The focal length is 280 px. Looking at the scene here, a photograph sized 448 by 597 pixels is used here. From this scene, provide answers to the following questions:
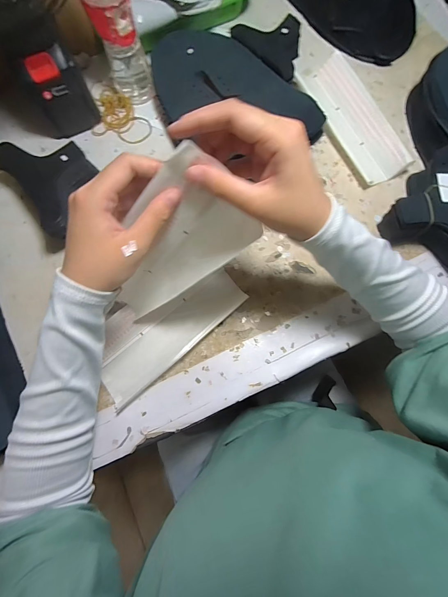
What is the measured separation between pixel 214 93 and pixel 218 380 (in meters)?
0.389

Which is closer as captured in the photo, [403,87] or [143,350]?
[143,350]

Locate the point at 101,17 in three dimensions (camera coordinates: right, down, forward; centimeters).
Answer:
(-14.2, -32.8, 33.2)

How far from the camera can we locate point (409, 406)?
270 millimetres

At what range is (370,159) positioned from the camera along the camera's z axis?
405mm

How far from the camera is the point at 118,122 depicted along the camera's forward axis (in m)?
0.431

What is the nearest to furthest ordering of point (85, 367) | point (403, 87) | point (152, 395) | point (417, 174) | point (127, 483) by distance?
1. point (85, 367)
2. point (152, 395)
3. point (417, 174)
4. point (403, 87)
5. point (127, 483)

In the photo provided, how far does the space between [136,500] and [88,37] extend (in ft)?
4.457

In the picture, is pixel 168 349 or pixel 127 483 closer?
pixel 168 349

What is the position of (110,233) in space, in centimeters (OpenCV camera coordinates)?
(-8.3, -4.8, 21.0)

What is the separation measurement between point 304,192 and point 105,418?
1.056 feet

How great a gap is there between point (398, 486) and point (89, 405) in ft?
0.828

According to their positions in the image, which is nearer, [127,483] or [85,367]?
[85,367]

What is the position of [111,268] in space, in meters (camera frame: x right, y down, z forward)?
(-0.083, -0.022, 0.211)

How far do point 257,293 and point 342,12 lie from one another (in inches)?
18.81

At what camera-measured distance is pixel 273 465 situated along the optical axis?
0.780ft

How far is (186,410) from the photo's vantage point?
1.111ft

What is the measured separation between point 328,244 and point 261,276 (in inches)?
6.00

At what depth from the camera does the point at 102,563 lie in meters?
0.237

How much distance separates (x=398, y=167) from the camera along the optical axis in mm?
382

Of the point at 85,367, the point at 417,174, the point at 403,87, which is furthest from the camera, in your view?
the point at 403,87

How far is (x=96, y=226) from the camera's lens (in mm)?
203

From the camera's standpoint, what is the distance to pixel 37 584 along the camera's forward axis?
0.204 meters
